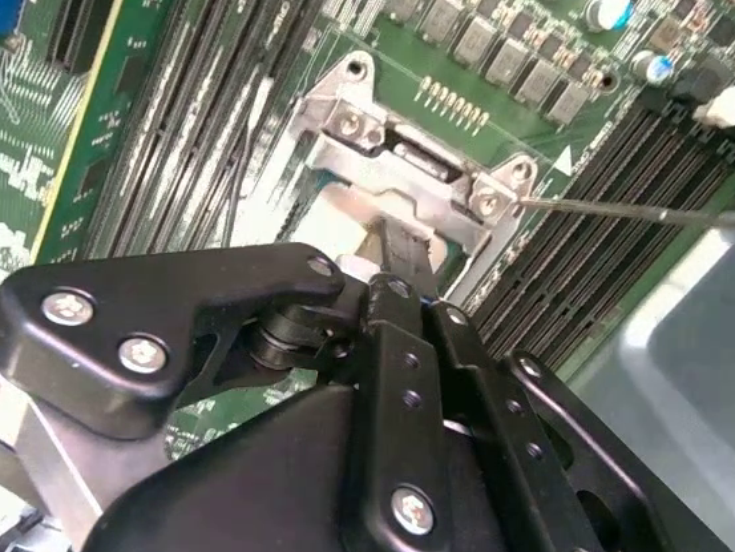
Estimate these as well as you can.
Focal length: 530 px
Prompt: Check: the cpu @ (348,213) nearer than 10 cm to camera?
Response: no

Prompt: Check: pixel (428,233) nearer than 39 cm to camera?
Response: yes

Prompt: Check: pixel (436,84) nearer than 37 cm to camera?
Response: yes

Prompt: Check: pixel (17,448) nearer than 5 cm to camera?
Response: no

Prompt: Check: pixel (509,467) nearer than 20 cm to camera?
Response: yes

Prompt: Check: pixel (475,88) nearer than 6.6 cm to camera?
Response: no

